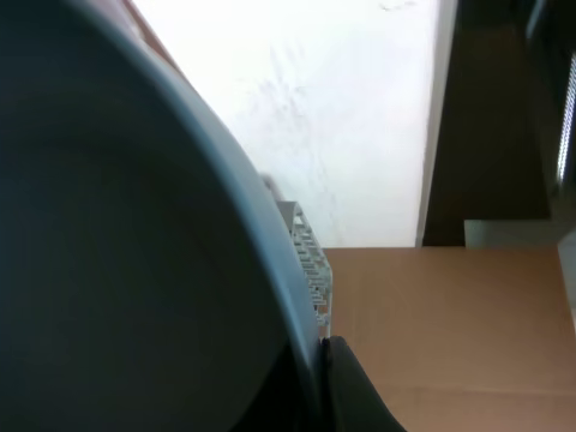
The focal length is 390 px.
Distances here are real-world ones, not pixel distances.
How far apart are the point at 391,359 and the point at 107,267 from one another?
111.4 centimetres

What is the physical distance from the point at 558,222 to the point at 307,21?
1.34 metres

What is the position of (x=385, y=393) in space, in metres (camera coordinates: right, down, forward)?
(0.278, 0.502, 1.085)

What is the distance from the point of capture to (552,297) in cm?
106.8

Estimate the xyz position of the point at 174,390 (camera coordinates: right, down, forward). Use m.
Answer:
(-0.040, 0.061, 0.139)

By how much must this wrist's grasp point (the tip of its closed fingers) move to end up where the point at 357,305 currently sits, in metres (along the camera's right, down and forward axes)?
(0.210, 0.243, 1.102)

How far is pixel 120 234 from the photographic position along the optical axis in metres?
0.14

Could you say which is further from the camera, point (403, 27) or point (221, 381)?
point (403, 27)

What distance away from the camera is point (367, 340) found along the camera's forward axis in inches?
45.29

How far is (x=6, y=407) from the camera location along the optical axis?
0.16 meters

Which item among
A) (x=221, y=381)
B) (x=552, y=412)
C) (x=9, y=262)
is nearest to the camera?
(x=221, y=381)

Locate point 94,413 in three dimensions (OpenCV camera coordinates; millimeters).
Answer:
(-73, 75, 151)

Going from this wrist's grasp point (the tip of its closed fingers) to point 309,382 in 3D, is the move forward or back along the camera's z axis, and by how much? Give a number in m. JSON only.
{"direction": "back", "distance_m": 0.025}

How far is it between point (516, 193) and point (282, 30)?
1.17 m

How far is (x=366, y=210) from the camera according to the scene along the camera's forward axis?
0.98 m

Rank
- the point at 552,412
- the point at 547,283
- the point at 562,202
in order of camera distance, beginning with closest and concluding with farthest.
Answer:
the point at 552,412 < the point at 547,283 < the point at 562,202

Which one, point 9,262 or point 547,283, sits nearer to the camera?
point 9,262

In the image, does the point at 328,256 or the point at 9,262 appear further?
the point at 328,256

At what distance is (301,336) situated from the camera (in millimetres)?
73

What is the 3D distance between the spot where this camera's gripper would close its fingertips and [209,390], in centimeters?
5.5

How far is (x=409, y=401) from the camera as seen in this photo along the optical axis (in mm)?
1060

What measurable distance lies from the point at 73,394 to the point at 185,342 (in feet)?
0.19

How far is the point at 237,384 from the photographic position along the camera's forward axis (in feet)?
0.41

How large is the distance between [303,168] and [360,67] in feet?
0.99

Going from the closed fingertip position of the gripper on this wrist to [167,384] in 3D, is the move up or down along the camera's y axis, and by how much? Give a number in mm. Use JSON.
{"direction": "down", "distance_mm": 26}

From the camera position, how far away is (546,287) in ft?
3.55

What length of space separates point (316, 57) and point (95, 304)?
0.46 m
